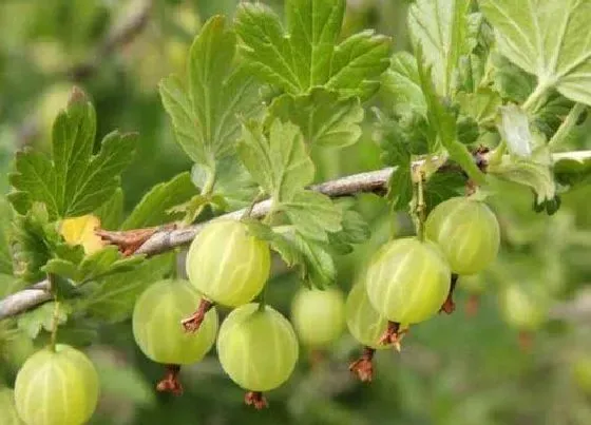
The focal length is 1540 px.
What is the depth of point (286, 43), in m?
0.309
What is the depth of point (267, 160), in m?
0.301
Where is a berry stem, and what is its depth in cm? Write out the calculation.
Pixel: (55, 312)
Edges: (52, 274), (54, 351)
Span in the image = sqrt((54 - 52)^2 + (351 - 274)^2) = 77 px
Real span: about 1.6 cm
Distance from the camera = focal length * real span / span in the image = 1540 * 1.6 / 77 = 32.0 cm
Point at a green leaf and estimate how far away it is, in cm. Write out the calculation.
Pixel: (210, 96)
Edges: (203, 163), (220, 16)
Span in the image = sqrt((220 - 203)^2 + (163 - 16)^2) = 148 px
Real span: about 3.1 cm
Distance from the camera = focal length * real span / span in the image = 1540 * 3.1 / 148 = 32.3 cm
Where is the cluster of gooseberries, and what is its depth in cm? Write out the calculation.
Pixel: (259, 324)
Edges: (18, 387), (495, 244)
Span in the image = sqrt((495 - 18)^2 + (387 - 244)^2) = 498 px
Real span: about 10.2 cm
Distance from the camera = focal length * real span / span in the image = 1540 * 10.2 / 498 = 31.5 cm
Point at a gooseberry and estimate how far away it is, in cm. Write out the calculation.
Pixel: (256, 349)
Edges: (251, 303), (264, 405)
Span in the image = sqrt((264 - 251)^2 + (405 - 303)^2) = 103 px
Real span: about 2.1 cm
Distance from the camera = focal length * real span / span in the image = 1540 * 2.1 / 103 = 31.4 cm
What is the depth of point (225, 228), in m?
0.305
